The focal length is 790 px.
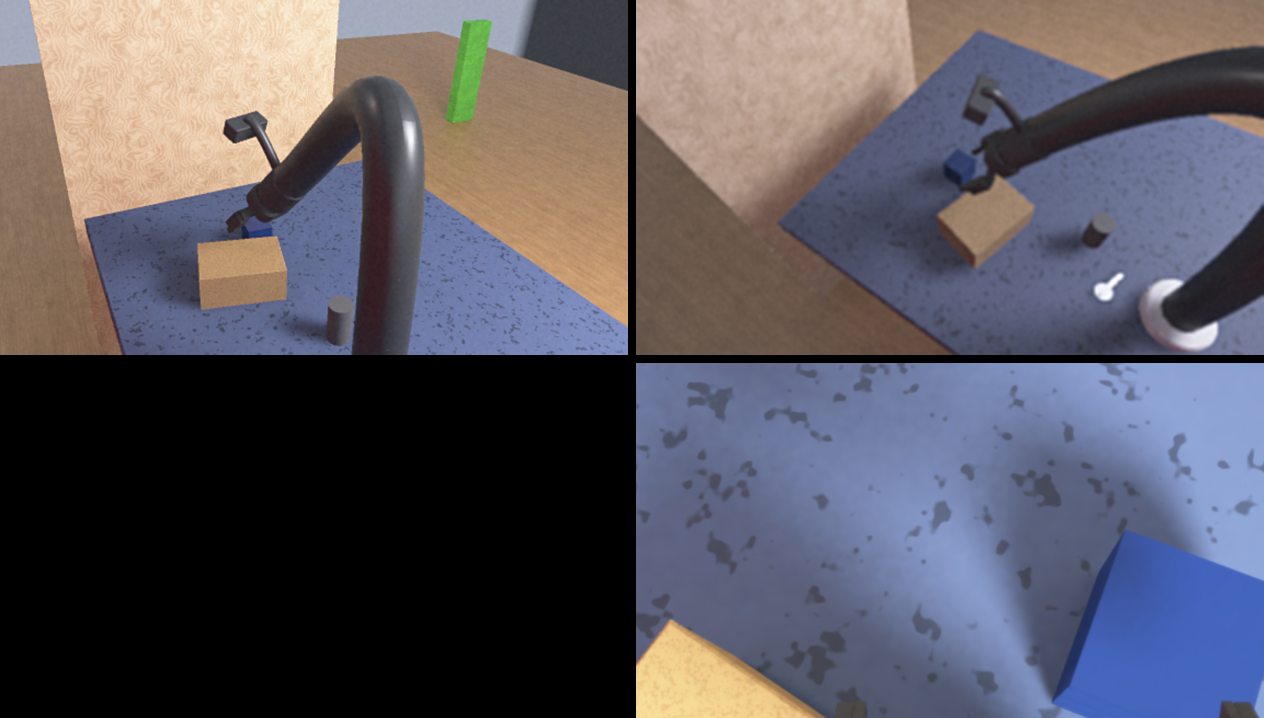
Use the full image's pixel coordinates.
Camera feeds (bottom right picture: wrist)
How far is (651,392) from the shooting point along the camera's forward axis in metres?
0.24

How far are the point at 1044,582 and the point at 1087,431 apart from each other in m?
0.05

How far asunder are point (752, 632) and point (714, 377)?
0.08 metres

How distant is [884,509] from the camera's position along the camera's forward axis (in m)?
0.23

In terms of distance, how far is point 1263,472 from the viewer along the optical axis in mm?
232

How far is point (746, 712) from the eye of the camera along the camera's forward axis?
0.16 m

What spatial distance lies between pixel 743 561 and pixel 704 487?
0.086ft

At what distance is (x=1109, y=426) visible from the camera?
237 mm

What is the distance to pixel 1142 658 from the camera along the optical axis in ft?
0.58

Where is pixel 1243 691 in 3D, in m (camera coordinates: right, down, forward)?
(0.065, 0.034, 0.174)

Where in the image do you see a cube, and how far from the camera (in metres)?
(1169, 645), 0.178 metres

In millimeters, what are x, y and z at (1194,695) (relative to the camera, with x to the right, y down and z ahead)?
(54, 35, 174)

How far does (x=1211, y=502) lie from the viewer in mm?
230

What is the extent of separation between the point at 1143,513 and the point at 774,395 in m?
0.12

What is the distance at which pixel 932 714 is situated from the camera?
0.698ft
